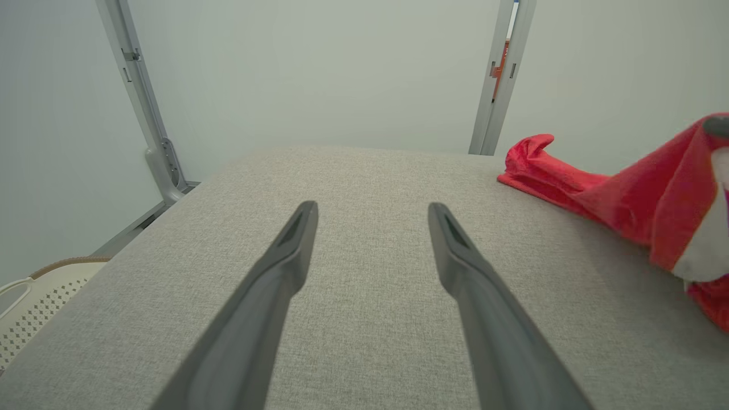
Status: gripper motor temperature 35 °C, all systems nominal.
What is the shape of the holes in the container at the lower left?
The holes appear to be small and round.
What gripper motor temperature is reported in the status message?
35 °C
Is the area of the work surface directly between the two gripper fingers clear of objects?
Yes, that area is clear.
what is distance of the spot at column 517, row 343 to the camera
I'd estimate 6 centimeters.
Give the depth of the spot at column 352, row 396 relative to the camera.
The depth is 18 centimeters.
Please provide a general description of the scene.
A grey, fabric-like work surface stands in front of pale panels with metal frame posts. Two grey gripper fingers extend into the view from the bottom, and a red and white cloth lies on the right, partly lifted. Part of a light-coloured perforated container is visible at the lower left.
